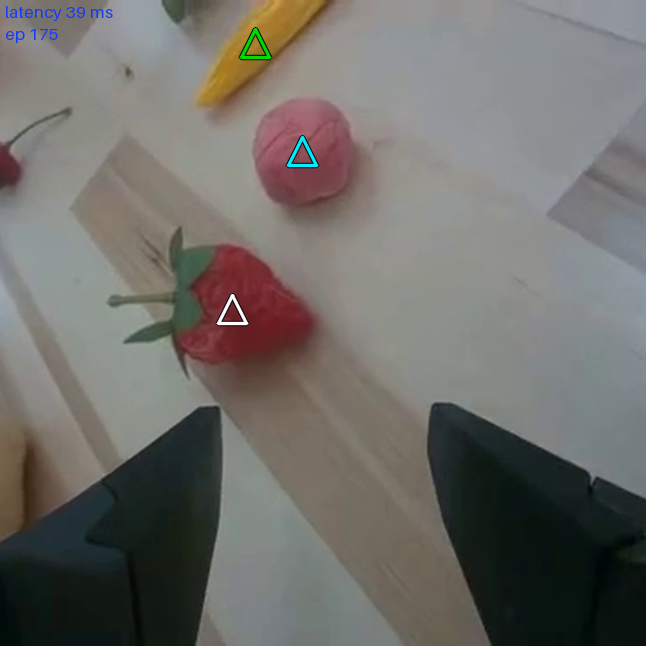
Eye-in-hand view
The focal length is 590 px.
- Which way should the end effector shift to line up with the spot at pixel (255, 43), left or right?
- Left
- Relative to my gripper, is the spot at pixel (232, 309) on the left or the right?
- Left
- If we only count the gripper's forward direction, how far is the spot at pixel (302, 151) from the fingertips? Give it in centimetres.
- 6.2 cm
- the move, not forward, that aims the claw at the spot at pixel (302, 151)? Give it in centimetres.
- 0.3 cm left and 4.5 cm up
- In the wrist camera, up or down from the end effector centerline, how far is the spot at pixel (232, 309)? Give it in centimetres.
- 1.0 cm up
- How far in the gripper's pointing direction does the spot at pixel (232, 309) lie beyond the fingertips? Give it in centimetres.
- 3.9 cm
